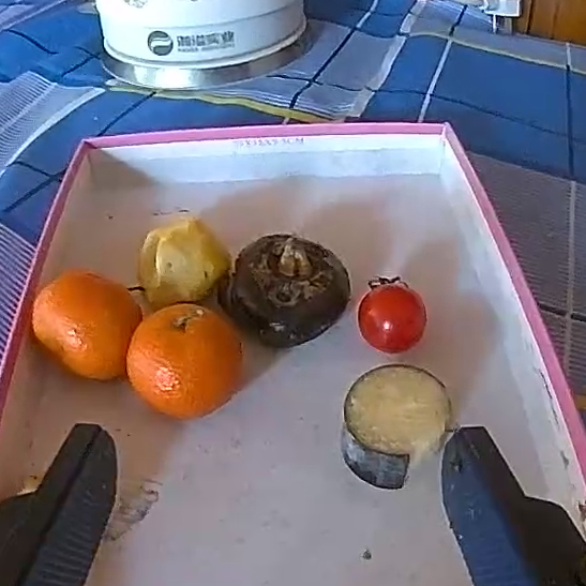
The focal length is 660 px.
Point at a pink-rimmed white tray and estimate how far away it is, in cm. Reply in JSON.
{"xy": [527, 310], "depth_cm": 23.0}
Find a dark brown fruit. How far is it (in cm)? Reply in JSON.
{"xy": [284, 290], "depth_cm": 24.6}
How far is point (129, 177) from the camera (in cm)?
33.3
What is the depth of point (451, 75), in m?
0.427
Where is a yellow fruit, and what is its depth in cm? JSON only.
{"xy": [182, 261], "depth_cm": 25.2}
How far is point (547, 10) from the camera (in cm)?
51.2
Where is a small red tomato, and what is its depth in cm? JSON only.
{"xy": [391, 317], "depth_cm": 23.9}
